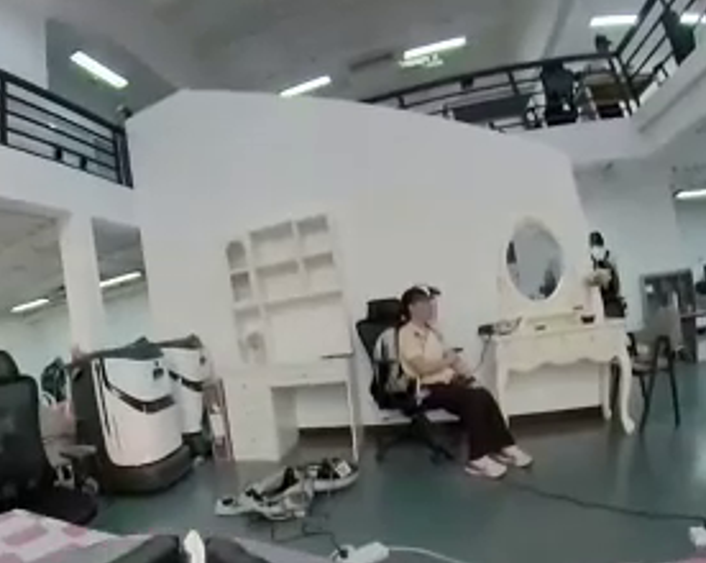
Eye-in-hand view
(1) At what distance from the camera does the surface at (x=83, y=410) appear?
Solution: The surface at (x=83, y=410) sits about 207.2cm away.
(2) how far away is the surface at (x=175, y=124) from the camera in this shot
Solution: Roughly 357.2cm from the viewpoint.
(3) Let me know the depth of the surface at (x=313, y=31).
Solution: The depth is 624.7cm.
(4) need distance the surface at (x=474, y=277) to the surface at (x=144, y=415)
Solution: Estimated: 258.9cm.
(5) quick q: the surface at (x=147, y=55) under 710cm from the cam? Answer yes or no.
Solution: Yes
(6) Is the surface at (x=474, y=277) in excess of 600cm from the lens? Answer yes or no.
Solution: No
